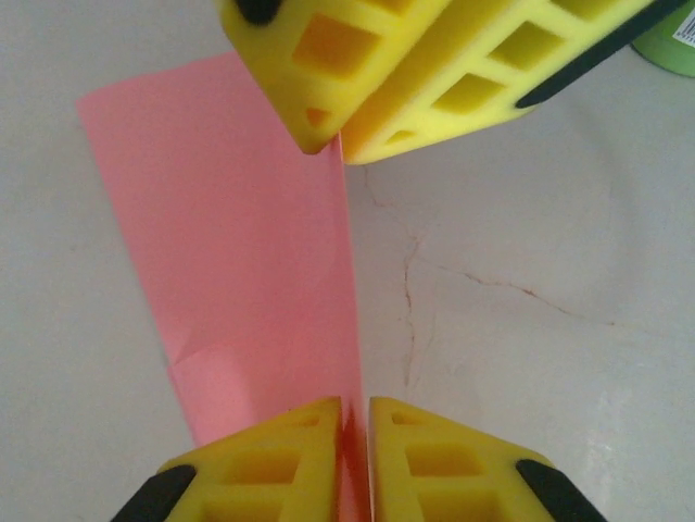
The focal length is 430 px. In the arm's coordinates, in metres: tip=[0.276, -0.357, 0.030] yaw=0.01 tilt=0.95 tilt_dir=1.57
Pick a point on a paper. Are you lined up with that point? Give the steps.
Paper: pixel (232, 218)
Spot straight below the gripper: (355, 419)
Offset right in the image ≈ -0.036 m
Offset up in the image ≈ 0.059 m
Image right, in the arm's axes = (cos(yaw), sin(yaw)) = (cos(0.01), sin(0.01)) = (1.000, 0.010)
Image up, in the arm's axes = (-sin(yaw), cos(yaw)) = (-0.010, 1.000)
Move = offset right × image right + offset up × image up = -0.036 × (1.000, 0.010) + 0.059 × (-0.010, 1.000) = (-0.037, 0.059) m
New position = tip + move = (0.276, -0.357) + (-0.037, 0.059) = (0.239, -0.298) m
Distance to move = √((-0.037)² + 0.059²) = 0.070 m
Lined up (within 0.02 m)? 0.070 ≥ 0.02, so no
